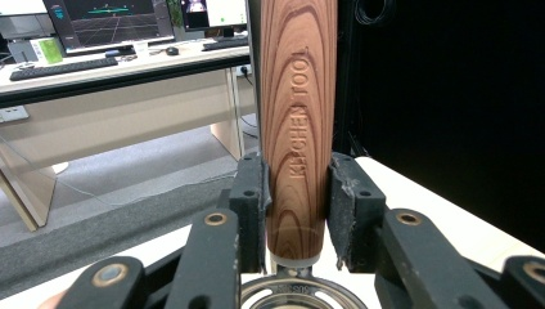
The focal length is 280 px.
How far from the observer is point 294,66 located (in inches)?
3.38

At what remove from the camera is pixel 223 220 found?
0.070m

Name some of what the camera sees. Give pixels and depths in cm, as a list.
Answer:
- handle (298, 97): 8.8 cm

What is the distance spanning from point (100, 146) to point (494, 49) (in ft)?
5.966

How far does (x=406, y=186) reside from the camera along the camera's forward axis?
61.4 centimetres

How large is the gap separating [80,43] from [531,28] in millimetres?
2084

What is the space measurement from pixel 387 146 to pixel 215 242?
1223 mm

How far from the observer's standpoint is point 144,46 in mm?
1681

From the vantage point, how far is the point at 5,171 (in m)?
1.407

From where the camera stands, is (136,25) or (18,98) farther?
(136,25)

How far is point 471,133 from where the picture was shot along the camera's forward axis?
886 millimetres

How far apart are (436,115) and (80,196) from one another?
6.853 ft

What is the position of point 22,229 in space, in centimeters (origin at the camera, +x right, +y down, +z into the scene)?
(-142.7, 42.7, 158.0)

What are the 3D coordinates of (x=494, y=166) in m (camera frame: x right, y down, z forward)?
(0.688, 0.037, 0.859)

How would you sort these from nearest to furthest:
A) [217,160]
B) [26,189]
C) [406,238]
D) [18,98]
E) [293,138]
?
1. [406,238]
2. [293,138]
3. [18,98]
4. [26,189]
5. [217,160]

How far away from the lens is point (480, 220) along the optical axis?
20.26 inches

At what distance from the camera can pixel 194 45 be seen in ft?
6.072
